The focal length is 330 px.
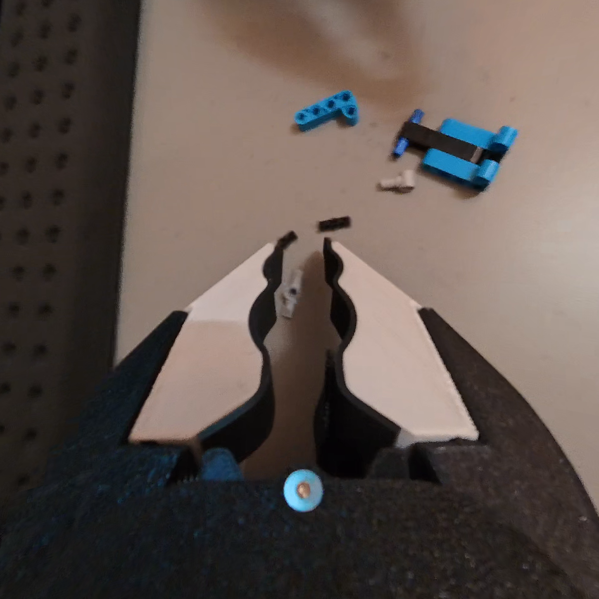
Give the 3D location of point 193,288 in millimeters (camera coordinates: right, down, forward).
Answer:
(-58, -7, 186)

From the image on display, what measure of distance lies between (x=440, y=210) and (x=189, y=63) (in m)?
0.17

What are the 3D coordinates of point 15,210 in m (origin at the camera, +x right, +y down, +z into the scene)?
(-0.166, -0.053, 0.196)

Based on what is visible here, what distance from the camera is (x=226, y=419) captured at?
6.8 centimetres

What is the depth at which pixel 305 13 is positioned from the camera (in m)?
0.17

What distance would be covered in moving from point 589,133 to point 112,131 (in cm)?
24.5

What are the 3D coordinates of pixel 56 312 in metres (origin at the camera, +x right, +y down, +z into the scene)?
(-0.131, 0.006, 0.184)

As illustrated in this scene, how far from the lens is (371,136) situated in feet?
0.54

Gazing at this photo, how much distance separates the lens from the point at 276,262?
0.399 ft

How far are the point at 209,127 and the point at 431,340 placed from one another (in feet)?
0.57

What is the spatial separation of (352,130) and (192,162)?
3.68 inches

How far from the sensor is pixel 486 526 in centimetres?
4.9

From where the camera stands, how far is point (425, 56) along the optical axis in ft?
0.52

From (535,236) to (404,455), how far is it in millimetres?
130

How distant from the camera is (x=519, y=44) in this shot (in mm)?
146

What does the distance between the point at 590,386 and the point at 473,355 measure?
0.318 feet

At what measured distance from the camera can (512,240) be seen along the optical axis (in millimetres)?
145

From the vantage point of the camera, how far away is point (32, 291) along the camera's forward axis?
188mm
